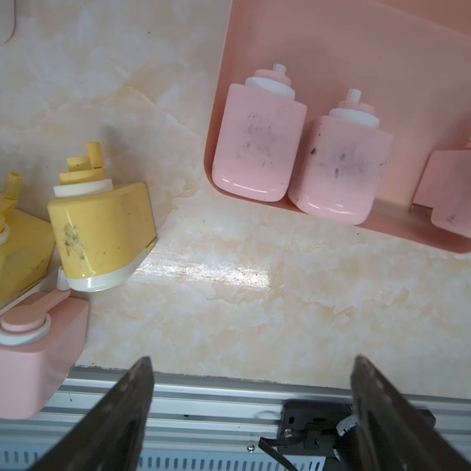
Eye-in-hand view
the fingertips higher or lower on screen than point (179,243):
Lower.
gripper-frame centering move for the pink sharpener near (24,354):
Left 18 centimetres / down 8 centimetres.
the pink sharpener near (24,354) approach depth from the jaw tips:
7 centimetres.
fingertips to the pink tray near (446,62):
30 centimetres.
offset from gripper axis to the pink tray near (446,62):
Right 18 centimetres / up 10 centimetres.
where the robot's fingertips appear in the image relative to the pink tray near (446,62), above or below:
Below.
